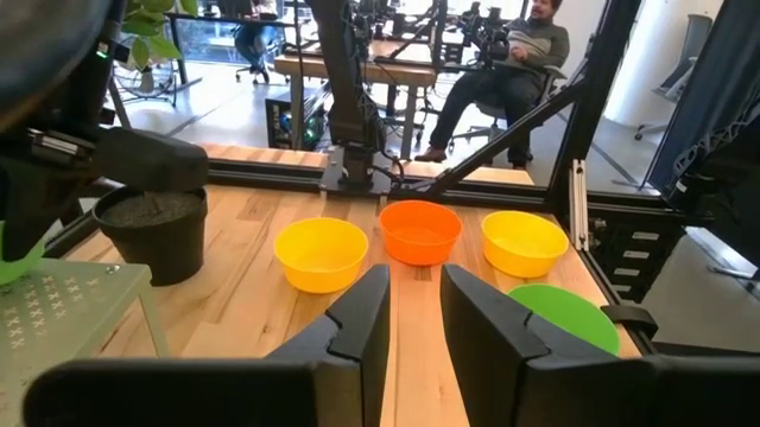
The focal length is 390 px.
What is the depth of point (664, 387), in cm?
3.5
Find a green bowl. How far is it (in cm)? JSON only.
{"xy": [550, 301], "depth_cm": 44.8}
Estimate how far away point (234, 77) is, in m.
4.739
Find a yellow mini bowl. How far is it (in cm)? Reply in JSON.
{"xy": [323, 243], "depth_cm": 54.0}
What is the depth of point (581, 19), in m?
2.999
